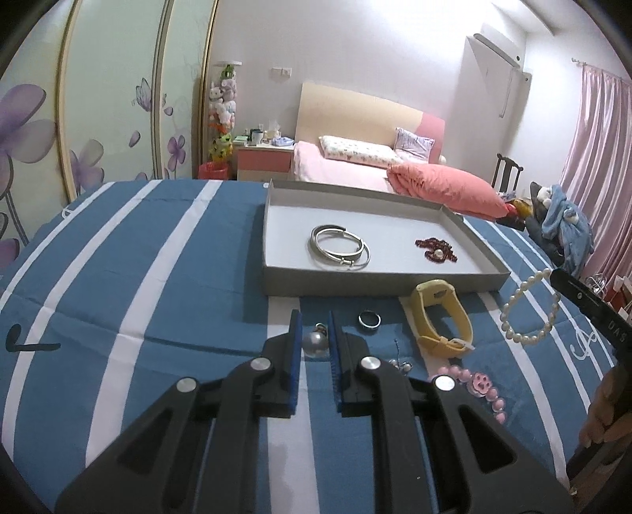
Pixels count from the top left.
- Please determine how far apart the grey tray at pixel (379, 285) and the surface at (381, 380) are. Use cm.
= 16
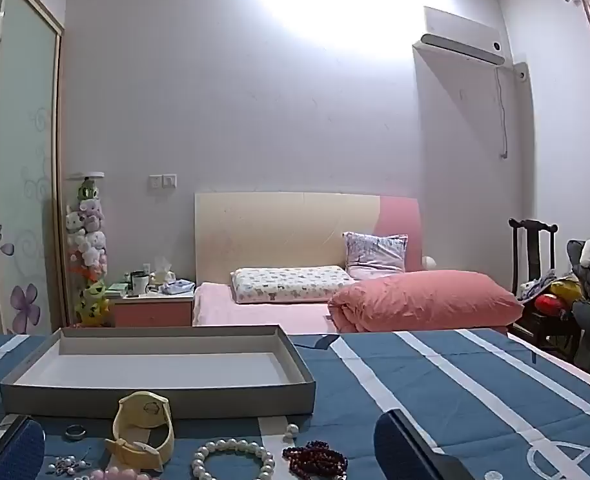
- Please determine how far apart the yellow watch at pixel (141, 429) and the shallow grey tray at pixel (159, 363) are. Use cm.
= 17
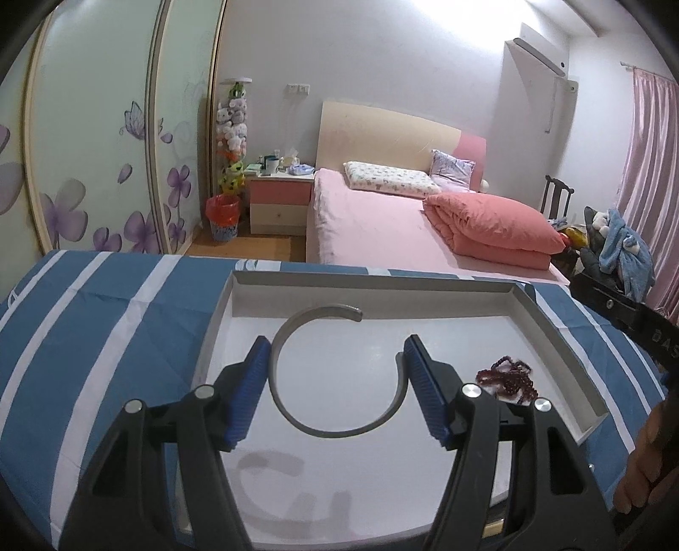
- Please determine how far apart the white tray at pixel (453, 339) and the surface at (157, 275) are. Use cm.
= 33
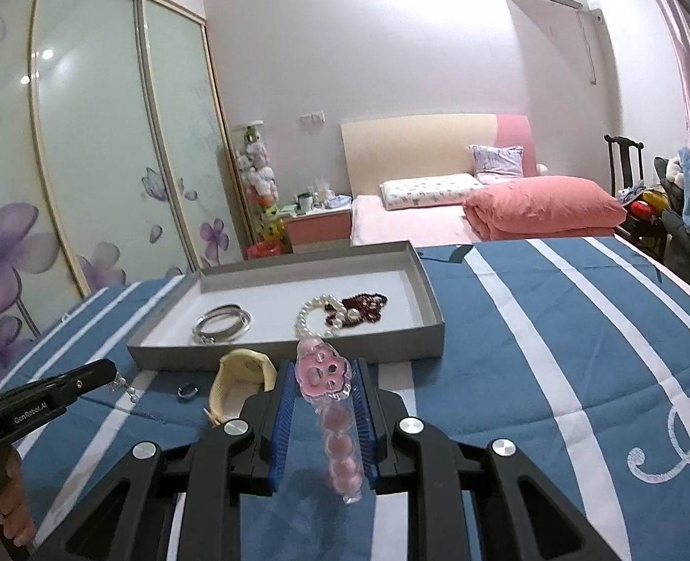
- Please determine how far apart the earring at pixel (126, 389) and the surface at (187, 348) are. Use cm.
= 10
